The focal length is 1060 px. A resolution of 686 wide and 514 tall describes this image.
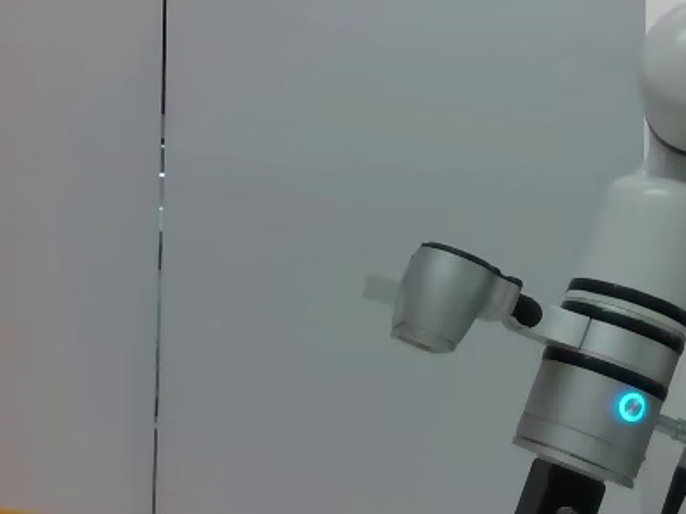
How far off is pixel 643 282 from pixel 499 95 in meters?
0.349

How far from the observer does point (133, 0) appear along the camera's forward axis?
89.3 centimetres

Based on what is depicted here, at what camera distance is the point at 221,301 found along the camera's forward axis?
90.6cm

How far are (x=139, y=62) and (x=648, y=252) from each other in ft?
1.659

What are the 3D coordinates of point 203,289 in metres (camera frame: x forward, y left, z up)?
(0.911, 0.119, -0.028)

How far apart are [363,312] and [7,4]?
35.8 cm

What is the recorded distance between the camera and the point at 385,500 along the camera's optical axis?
2.828 ft

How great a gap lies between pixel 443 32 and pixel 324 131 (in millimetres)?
126

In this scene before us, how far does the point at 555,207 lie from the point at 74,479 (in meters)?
0.429

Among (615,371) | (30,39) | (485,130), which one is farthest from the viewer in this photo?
(485,130)

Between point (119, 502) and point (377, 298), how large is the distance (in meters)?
0.270

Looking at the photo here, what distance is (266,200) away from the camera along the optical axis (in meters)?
0.903

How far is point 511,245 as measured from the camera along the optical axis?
0.853 meters

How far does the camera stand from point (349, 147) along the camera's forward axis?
0.890 meters

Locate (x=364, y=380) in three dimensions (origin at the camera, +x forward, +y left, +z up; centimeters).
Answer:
(87.3, -1.8, -10.2)

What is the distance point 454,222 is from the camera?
2.838 feet

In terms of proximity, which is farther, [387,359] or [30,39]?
[387,359]

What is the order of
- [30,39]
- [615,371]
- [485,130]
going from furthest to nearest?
[485,130]
[30,39]
[615,371]

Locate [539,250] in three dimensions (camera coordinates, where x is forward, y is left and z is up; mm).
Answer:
(848, -156, 5)

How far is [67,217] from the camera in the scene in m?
0.795

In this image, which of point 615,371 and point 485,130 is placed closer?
point 615,371

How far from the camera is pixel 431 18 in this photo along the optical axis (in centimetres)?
88.3

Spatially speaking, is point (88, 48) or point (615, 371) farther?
point (88, 48)
